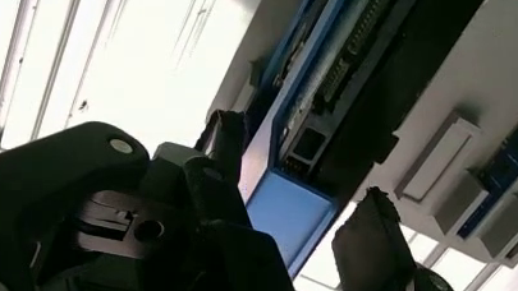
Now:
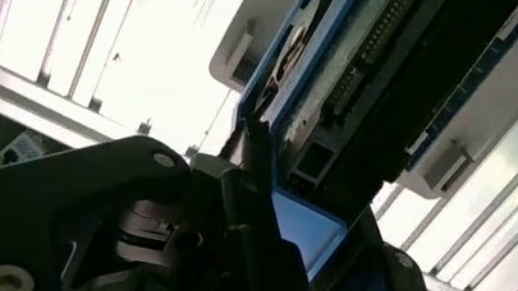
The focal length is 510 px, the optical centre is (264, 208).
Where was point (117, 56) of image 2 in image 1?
[84, 104]
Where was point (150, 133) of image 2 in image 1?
hidden
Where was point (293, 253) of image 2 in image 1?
on the gripper
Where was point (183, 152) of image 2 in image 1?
hidden
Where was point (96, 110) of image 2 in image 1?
hidden
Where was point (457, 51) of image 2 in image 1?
moved
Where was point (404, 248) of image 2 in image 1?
out of view
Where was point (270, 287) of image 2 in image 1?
on the gripper
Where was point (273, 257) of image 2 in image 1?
on the gripper
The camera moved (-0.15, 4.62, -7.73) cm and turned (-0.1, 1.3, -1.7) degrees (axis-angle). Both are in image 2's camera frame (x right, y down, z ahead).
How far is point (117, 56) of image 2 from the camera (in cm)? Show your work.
In image 1: (84, 104)
Lens distortion: small
Corrected for the turn = (84, 104) rotated by (0.1, -1.3, 1.7) degrees = (74, 97)
Disparity in x = 74 - 117 = -43 px
Pixels from centre = 74 - 264 = -190 px
Depth = (focal length × move right - pixels from centre × move ahead) / disparity = (510 × (-0.15) - (-190) × (-7.73)) / (-43) = (-76.5 - 1468.7) / (-43) = -1545.2 / (-43) = 35.9 cm
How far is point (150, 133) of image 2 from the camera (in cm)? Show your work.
In image 1: hidden, so can't triangulate
Depth ≈ 39.0 cm
